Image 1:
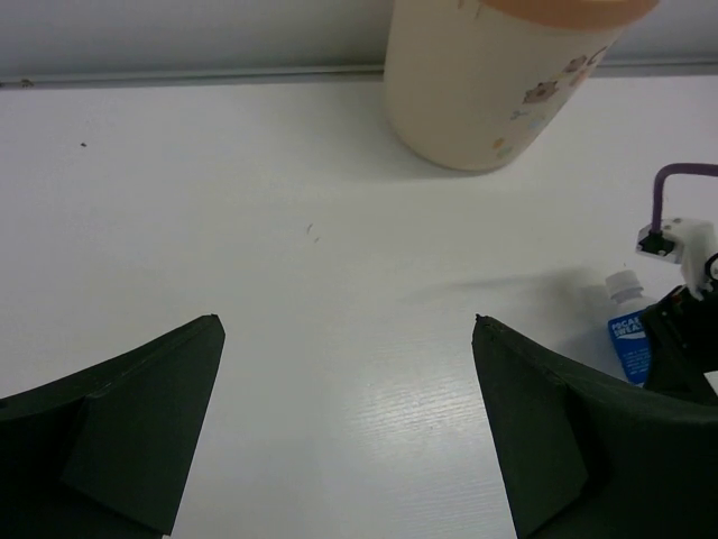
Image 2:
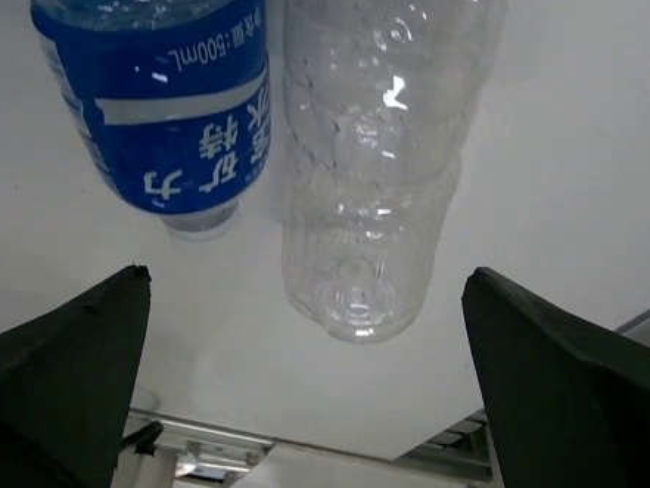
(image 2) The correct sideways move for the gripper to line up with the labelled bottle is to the left.
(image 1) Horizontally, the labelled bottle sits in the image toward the right.
